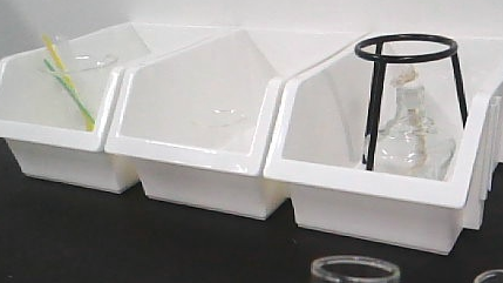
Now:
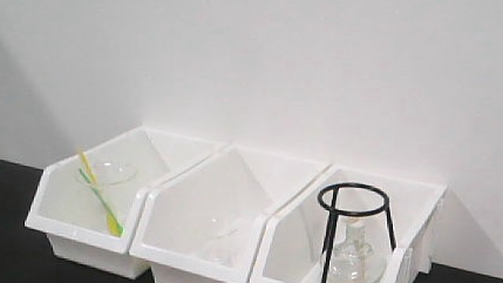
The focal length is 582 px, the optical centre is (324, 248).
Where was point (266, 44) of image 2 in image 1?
out of view
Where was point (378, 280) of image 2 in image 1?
[446, 163]
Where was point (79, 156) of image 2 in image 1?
[46, 48]
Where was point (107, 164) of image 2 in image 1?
[83, 58]
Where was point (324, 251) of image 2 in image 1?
[368, 127]
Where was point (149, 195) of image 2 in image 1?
[126, 73]
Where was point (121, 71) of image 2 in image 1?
out of view
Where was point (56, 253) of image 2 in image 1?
[25, 170]
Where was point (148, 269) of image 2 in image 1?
[137, 179]
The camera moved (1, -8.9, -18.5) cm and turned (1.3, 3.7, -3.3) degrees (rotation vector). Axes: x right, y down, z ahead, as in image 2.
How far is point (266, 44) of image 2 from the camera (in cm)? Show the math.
Match in image 1: out of view, so can't triangulate
Depth ≈ 73.9 cm
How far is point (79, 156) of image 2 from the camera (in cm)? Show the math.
Match in image 1: (46, 48)
Lens distortion: small
With the camera's turn undone = (46, 48) rotated by (-1.3, -3.7, 3.3) degrees = (13, 39)
Parallax in y = 39 − 156 = -117 px
Pixels from centre = 39 − 248 = -209 px
Depth = (focal length × move down − pixels from centre × move ahead) / parallax = (582 × (-8.9) − (-209) × (-18.5)) / (-117) = (-5179.8 − 3866.5) / (-117) = -9046.3 / (-117) = 77.3 cm
